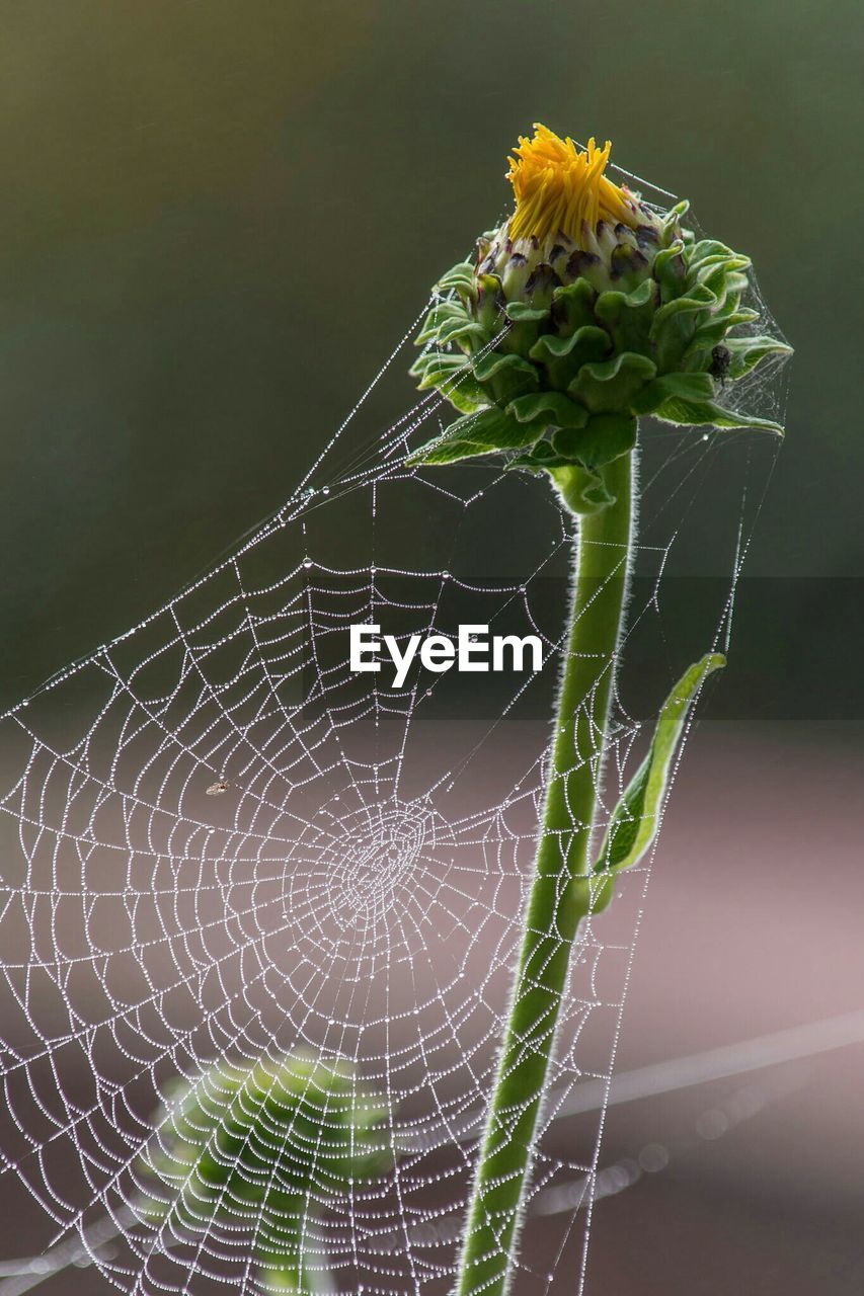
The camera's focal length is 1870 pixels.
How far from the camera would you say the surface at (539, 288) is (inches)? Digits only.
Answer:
6.1
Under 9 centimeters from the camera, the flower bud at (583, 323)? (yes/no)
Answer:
No
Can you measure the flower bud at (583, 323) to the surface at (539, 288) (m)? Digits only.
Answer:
0.005
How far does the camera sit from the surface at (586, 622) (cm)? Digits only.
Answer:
15.0
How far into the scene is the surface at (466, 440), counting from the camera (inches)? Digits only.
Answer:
6.0
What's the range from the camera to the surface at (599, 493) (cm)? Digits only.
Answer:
15.1
